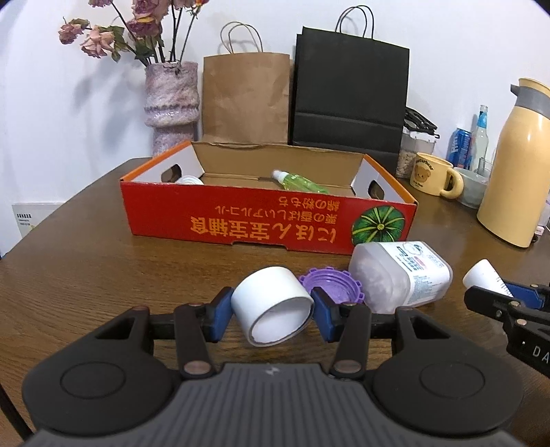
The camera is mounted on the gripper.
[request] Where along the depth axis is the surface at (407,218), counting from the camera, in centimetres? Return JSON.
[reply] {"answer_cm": 24.5}
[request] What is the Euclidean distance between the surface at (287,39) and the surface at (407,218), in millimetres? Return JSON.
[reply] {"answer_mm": 534}
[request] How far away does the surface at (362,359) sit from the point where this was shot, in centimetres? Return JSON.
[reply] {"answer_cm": 6.3}
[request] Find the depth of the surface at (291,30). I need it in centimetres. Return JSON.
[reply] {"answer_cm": 49.1}
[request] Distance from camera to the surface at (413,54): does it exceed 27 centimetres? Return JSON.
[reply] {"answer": true}
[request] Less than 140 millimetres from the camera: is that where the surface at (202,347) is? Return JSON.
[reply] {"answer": true}
